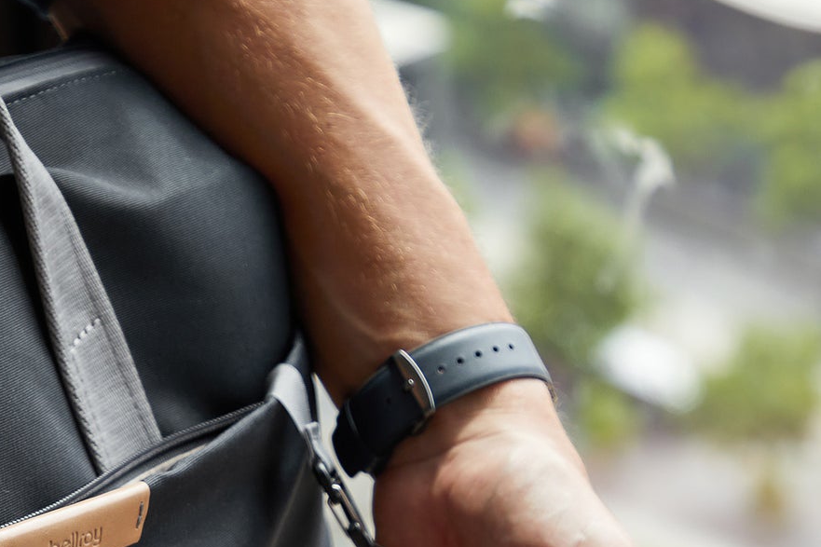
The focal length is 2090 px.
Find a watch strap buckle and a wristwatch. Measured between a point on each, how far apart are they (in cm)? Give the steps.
Watch strap buckle: pixel (415, 388), depth ≈ 63.4 cm
Wristwatch: pixel (430, 389), depth ≈ 63.2 cm
Difference across the image ≈ 0.4 cm
Depth difference = 63.4 − 63.2 = 0.2 cm
Straight-line distance = √(difference across the image² + depth difference²) = √(0.4² + 0.2²) = 0.4 cm
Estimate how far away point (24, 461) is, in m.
0.574
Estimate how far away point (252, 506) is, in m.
0.620
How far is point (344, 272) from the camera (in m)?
0.645
